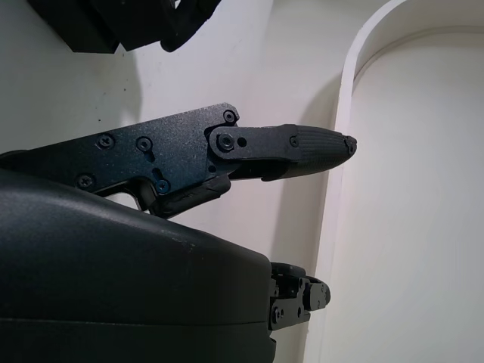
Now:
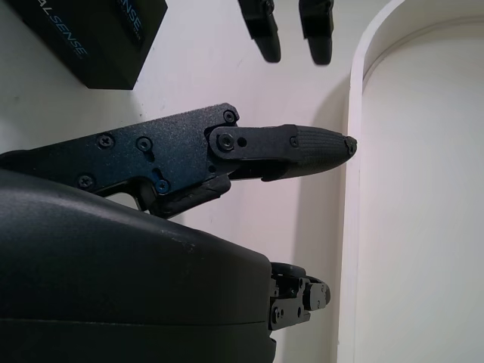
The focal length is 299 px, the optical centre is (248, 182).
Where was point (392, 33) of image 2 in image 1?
[387, 35]
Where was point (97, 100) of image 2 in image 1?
[82, 67]
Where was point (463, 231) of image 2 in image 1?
[436, 232]
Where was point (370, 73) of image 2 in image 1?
[363, 73]
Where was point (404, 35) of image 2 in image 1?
[398, 37]
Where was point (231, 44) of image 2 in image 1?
[225, 28]
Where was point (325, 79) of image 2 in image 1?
[318, 74]
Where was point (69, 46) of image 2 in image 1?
[54, 4]
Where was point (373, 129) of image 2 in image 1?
[360, 128]
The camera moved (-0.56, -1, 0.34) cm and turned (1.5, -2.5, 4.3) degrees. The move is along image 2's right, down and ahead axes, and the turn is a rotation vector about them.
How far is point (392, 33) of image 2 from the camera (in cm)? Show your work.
Match in image 1: (387, 35)
Lens distortion: small
Without the rotation = (387, 35) rotated by (-1.5, 2.5, -4.3) degrees = (390, 31)
Parallax in x = 390 - 392 = -2 px, too small to triangulate
Estimated depth ~ 104.5 cm
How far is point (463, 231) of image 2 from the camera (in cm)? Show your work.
Match in image 1: (436, 232)
Lens distortion: small
Without the rotation = (436, 232) rotated by (-1.5, 2.5, -4.3) degrees = (459, 226)
Parallax in y = 226 - 231 = -5 px, too small to triangulate
Estimated depth ~ 81.7 cm
